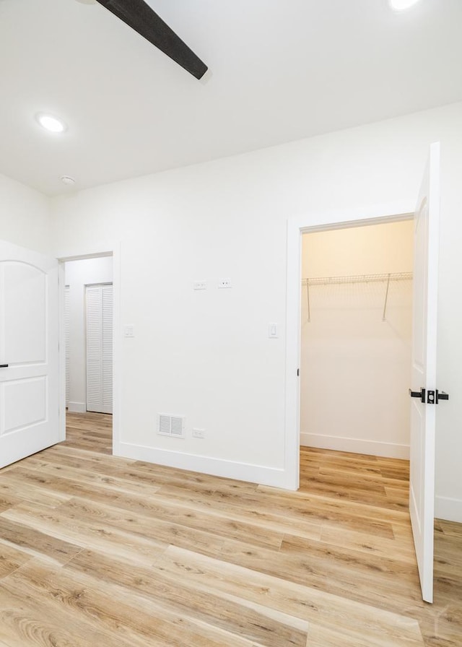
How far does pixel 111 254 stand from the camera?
3135mm

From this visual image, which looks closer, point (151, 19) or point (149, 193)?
point (151, 19)

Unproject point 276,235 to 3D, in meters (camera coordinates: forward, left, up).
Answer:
(2.49, -0.37, 0.72)

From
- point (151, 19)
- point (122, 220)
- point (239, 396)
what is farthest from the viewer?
point (122, 220)

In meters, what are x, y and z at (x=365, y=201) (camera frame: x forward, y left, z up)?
(2.24, -0.99, 0.90)

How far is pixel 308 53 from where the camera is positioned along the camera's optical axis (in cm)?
167

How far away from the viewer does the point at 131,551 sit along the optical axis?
1739mm

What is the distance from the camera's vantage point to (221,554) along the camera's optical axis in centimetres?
171

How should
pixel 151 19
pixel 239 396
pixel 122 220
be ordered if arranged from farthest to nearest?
pixel 122 220 → pixel 239 396 → pixel 151 19

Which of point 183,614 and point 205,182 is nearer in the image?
point 183,614

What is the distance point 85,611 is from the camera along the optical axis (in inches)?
53.8

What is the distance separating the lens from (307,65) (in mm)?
1750

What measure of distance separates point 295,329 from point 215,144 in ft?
5.42

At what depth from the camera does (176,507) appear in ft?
7.10

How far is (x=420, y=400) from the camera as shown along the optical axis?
162 cm

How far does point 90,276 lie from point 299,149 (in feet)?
12.3

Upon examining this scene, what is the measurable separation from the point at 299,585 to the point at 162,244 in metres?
2.68

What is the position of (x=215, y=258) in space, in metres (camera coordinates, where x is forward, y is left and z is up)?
(2.70, 0.14, 0.57)

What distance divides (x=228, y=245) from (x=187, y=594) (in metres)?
2.32

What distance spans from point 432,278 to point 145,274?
2.38m

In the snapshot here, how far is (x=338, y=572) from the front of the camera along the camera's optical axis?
1.58 metres

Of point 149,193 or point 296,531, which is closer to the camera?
point 296,531

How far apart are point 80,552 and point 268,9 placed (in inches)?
117
